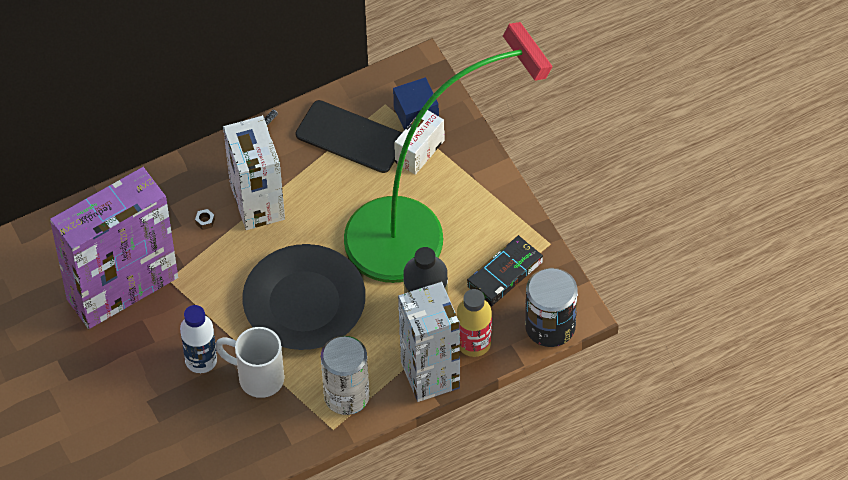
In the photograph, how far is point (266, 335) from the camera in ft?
15.298

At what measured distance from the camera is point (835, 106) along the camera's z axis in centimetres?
601.5

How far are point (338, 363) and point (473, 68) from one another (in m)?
0.459

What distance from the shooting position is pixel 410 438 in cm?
565.7

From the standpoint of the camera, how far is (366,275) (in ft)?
15.724

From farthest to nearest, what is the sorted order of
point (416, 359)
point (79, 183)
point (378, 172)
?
point (79, 183) > point (378, 172) > point (416, 359)

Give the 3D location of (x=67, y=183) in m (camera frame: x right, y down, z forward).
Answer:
(-0.589, -0.093, 5.351)

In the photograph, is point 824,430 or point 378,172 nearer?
point 378,172

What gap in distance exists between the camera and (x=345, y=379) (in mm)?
4584

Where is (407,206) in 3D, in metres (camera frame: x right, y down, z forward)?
(-0.025, -0.050, 4.843)

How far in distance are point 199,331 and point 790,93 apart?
1.769 metres

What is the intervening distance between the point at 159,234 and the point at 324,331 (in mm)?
283

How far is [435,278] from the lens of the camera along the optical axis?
4.651 m

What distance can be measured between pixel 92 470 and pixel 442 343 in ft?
1.765

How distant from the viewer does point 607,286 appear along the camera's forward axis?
581.6cm

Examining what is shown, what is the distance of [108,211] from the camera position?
4601 millimetres

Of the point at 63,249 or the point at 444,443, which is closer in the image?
the point at 63,249

